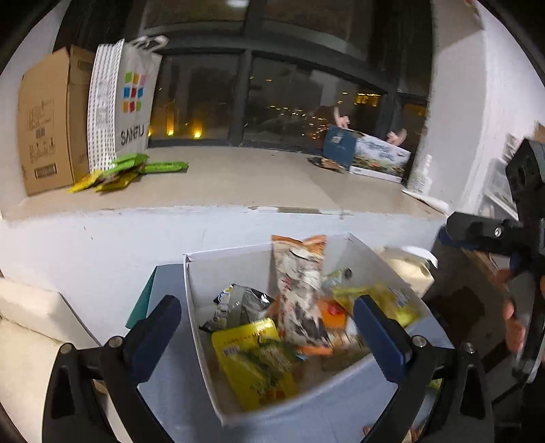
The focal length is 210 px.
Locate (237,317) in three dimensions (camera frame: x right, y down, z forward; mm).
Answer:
(-41, 107, 259)

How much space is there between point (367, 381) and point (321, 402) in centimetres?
8.1

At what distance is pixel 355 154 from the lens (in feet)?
2.16

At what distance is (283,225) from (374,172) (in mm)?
550

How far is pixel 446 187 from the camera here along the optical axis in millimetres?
561

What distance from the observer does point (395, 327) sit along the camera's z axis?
0.239 feet

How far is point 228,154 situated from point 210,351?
0.60m

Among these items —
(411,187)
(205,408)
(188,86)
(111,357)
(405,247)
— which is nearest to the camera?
(111,357)

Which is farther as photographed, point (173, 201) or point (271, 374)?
point (173, 201)

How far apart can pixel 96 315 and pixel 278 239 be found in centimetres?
59.2

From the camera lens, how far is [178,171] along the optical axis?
0.47 metres

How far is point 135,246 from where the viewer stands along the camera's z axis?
346 millimetres

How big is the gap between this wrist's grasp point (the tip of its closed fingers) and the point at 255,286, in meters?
0.20

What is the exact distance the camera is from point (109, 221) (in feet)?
1.00

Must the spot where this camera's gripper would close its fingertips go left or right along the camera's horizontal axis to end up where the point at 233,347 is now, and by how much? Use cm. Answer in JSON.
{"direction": "left", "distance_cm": 4.2}

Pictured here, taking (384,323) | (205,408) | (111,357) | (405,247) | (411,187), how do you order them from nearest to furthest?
1. (111,357)
2. (384,323)
3. (205,408)
4. (405,247)
5. (411,187)

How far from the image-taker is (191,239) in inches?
14.47

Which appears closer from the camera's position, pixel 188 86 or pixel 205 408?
pixel 205 408

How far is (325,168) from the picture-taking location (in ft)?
2.24

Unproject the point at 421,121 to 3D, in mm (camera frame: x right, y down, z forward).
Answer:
(685, -516, 647)

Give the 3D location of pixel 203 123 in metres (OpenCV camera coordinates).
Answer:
(-0.261, -0.454, 0.728)

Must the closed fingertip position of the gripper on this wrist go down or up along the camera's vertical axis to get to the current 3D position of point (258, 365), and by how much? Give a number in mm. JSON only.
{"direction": "down", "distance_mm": 119}

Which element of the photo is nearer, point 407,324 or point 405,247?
point 407,324

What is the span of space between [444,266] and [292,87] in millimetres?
1052

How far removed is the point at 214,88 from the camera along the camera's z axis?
650 millimetres

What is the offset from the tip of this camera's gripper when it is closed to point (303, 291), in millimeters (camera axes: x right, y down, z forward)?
(43, 33, 117)

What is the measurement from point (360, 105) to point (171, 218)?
0.95 meters
